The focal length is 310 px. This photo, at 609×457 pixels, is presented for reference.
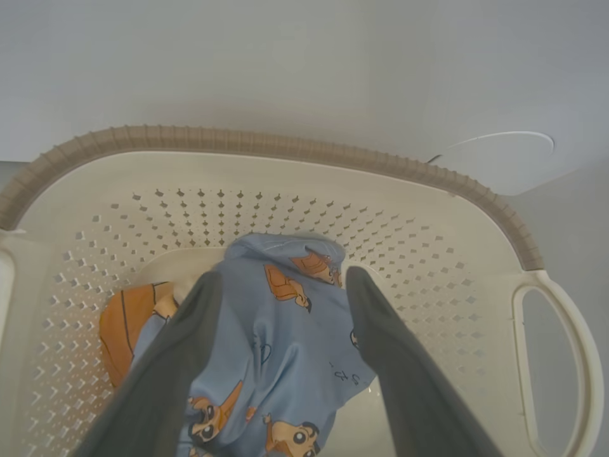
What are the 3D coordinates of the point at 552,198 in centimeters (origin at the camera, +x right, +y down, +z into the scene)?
(30.9, -3.7, 38.1)

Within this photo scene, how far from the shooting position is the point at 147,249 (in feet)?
0.728

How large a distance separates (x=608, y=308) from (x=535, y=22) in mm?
377

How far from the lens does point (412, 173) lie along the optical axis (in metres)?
0.177

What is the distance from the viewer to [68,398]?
161 mm

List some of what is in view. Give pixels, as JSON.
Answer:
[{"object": "basket", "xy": [269, 142]}, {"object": "blue clothes", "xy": [281, 342]}]

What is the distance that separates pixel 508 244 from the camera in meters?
0.195

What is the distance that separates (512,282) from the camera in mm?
199

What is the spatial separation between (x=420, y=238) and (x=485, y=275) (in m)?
0.048

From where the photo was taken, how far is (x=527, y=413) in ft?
0.610

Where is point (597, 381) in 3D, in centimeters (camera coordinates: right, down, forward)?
(15.4, 8.0, 15.9)

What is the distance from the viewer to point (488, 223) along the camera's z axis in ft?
0.634

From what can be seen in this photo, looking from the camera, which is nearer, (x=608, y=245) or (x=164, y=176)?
(x=164, y=176)

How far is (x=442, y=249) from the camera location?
0.753 ft

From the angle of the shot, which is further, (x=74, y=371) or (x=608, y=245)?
(x=608, y=245)

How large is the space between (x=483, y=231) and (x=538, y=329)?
0.686 ft

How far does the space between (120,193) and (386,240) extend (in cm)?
19.0

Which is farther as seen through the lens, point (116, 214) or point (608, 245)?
point (608, 245)
